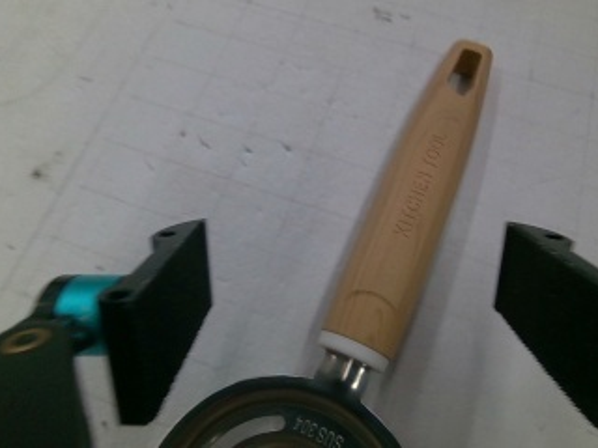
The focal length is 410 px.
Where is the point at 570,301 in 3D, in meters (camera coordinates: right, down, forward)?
(0.050, 0.014, 0.072)

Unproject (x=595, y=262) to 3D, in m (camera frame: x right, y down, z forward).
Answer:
(0.100, 0.013, 0.132)

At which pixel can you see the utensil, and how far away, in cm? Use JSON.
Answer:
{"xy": [417, 206], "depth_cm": 12.0}

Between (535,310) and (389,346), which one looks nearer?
(535,310)

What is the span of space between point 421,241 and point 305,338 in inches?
1.82

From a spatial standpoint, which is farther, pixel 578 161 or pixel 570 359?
pixel 578 161

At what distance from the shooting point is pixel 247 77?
158 millimetres

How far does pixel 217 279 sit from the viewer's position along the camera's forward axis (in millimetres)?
133

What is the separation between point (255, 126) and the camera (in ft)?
0.50

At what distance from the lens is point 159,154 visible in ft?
0.49

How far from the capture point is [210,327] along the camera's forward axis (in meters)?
0.13

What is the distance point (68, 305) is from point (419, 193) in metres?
0.09

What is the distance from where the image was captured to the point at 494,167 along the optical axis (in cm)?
14.4

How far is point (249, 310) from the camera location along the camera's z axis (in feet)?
0.42

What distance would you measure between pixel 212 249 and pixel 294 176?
38 mm

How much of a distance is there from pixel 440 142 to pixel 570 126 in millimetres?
62

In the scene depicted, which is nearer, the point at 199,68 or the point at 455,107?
the point at 455,107

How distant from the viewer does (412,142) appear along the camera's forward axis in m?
0.13
